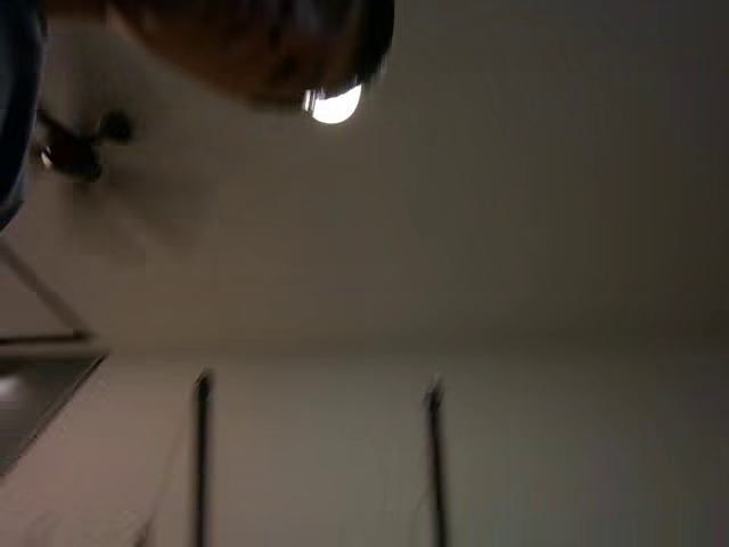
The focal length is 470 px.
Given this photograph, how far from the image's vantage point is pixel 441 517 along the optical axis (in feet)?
2.432

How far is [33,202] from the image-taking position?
4.162 feet

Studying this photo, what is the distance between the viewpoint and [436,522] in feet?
2.379
